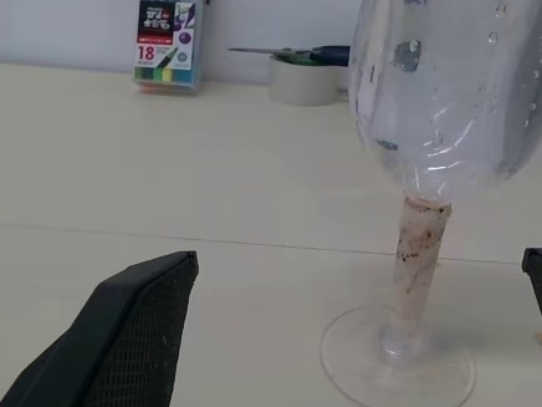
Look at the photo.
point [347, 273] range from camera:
27.3cm
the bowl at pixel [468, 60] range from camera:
14.3cm
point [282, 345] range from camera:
22.2cm
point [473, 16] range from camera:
13.7cm
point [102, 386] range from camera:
6.2cm
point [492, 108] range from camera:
14.7cm
